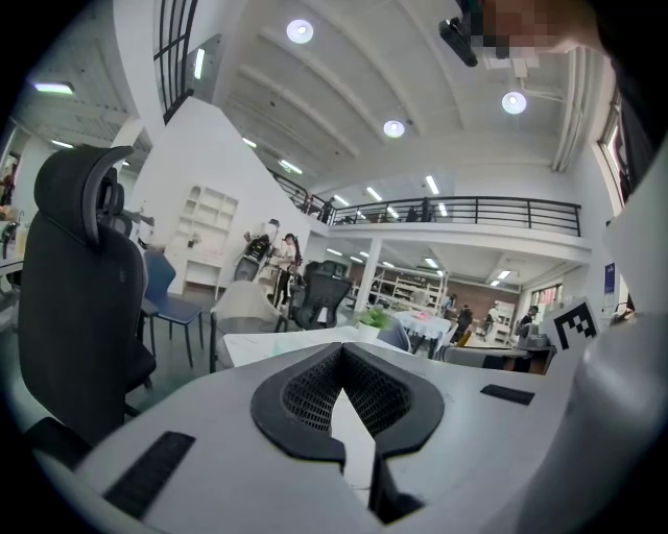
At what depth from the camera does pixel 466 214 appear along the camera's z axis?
143.77 inches

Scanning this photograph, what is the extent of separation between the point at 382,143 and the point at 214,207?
235.56 inches

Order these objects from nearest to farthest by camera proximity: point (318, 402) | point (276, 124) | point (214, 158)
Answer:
point (318, 402)
point (214, 158)
point (276, 124)

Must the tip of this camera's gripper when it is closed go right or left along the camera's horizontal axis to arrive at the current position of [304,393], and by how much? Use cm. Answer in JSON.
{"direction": "left", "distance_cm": 2.4}

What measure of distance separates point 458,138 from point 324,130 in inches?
185.09

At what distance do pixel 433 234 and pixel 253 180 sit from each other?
16.066 feet

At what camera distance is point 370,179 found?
5449 mm

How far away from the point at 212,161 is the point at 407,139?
6042 millimetres

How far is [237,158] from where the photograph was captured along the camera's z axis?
10.228 ft

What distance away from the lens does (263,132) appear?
437.4cm

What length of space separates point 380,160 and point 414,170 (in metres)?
1.386

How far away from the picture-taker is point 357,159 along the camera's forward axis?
5.661 m

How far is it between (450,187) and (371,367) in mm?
6234

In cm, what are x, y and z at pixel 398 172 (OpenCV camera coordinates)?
(215.6, -319.0, 484.6)

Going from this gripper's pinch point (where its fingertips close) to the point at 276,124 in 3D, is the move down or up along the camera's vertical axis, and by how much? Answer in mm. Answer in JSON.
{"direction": "up", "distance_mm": 5073}

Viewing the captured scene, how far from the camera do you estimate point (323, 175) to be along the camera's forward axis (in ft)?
21.812

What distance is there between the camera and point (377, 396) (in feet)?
0.222

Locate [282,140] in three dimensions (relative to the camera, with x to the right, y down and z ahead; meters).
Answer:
(-2.033, -4.658, 4.859)

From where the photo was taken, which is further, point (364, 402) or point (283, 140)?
point (283, 140)

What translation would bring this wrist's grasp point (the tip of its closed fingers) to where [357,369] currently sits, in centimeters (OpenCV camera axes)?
(0.5, 1.2, -2.5)

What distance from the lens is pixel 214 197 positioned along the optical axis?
2.913m

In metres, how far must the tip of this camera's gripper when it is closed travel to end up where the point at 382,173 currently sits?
6.283

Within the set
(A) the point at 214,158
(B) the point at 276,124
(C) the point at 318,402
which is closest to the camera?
(C) the point at 318,402

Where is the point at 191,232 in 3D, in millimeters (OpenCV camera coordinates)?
(-3124, -685, 2657)

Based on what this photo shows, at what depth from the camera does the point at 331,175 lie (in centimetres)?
638.6

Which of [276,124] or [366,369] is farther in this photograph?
[276,124]

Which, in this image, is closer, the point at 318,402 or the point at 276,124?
the point at 318,402
